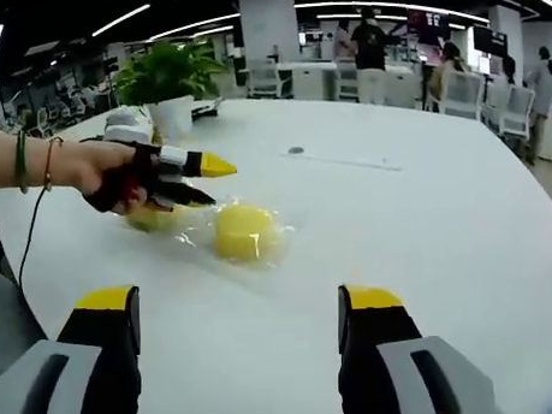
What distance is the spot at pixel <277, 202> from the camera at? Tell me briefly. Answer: The spot at pixel <277, 202> sits 0.43 metres from the camera.
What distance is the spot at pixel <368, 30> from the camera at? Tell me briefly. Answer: The spot at pixel <368, 30> sits 2.12 metres from the camera.
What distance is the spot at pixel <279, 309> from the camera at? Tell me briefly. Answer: The spot at pixel <279, 309> sits 0.26 metres from the camera.
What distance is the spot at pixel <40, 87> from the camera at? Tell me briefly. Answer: The spot at pixel <40, 87> sits 3.20 metres from the camera.
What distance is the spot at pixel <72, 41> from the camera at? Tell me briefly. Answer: The spot at pixel <72, 41> sits 3.29 metres from the camera.
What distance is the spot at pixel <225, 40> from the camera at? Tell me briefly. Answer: The spot at pixel <225, 40> sits 4.84 metres from the camera.
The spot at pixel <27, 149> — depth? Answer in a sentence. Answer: The distance between the camera and the spot at pixel <27, 149> comes out to 0.17 metres.
